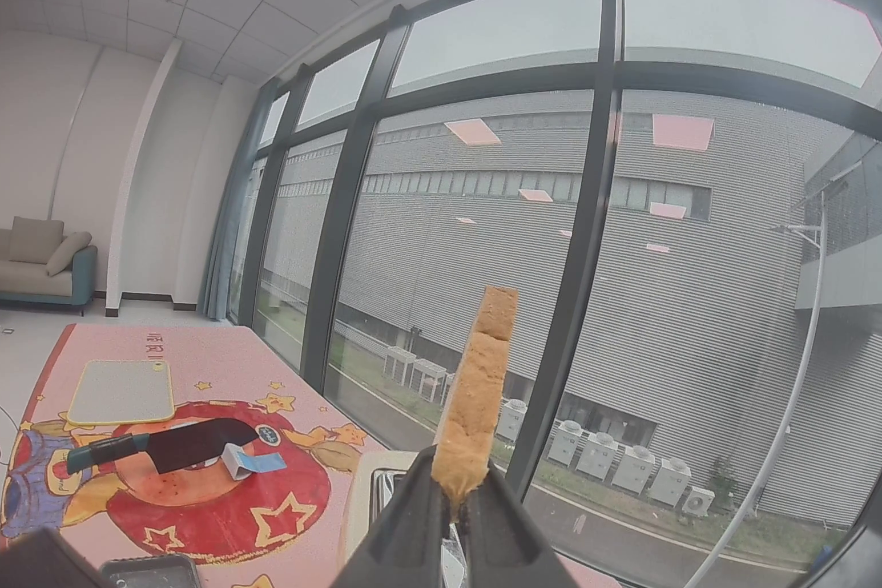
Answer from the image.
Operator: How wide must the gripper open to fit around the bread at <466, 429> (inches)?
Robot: 0.6 inches
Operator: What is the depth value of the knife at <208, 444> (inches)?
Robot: 12.2 inches
